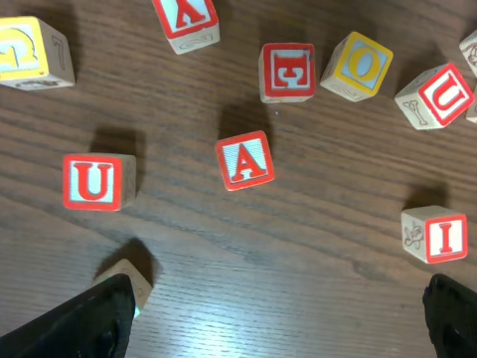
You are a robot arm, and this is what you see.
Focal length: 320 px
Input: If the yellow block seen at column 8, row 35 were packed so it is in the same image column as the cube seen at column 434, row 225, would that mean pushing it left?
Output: no
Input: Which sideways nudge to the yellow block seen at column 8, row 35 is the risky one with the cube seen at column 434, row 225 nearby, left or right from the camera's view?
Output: right
